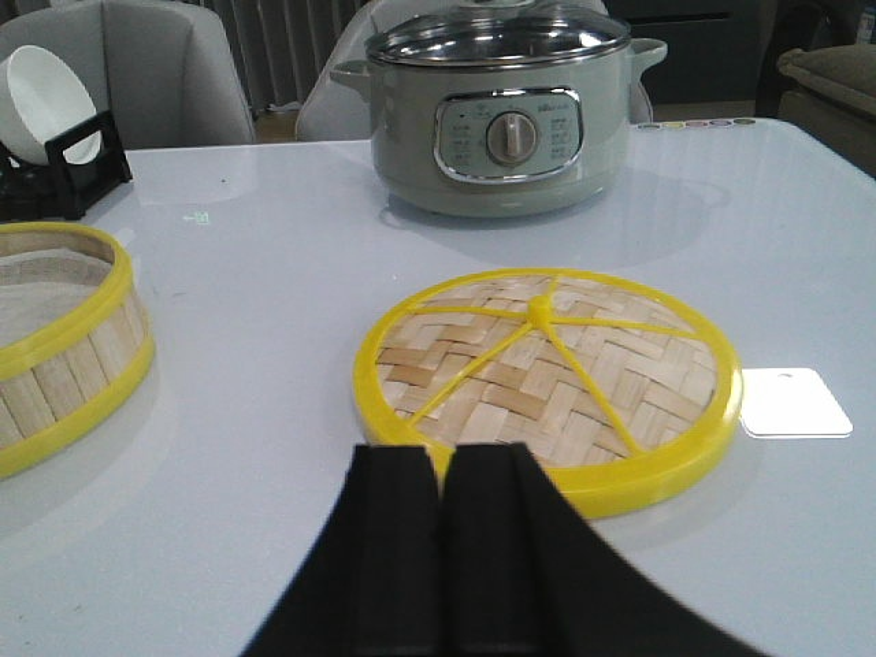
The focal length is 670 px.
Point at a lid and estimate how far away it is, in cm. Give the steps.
Position in the image: (591, 368)
Edge pixels: (372, 331), (731, 434)
Span in the image = √((731 − 372)² + (434 − 331)²) = 373 px
Real span ≈ 21.1 cm
Depth = focal length × real span / span in the image = 670 × 21.1 / 373 = 37.9 cm
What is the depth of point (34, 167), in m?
0.678
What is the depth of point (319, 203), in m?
0.677
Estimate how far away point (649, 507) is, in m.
0.314
